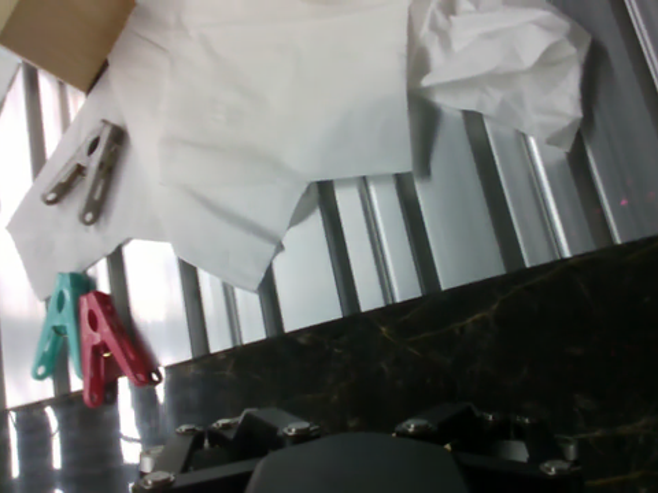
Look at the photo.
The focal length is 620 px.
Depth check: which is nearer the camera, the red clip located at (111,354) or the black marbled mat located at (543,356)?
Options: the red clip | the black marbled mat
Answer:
the black marbled mat
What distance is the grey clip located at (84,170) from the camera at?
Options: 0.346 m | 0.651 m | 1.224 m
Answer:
0.346 m
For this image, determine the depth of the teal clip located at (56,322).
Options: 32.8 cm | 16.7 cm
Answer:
32.8 cm
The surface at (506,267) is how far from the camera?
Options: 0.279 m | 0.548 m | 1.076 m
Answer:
0.279 m
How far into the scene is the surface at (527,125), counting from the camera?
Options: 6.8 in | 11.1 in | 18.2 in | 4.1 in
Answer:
11.1 in
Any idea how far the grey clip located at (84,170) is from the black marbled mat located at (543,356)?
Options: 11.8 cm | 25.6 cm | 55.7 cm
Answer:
25.6 cm
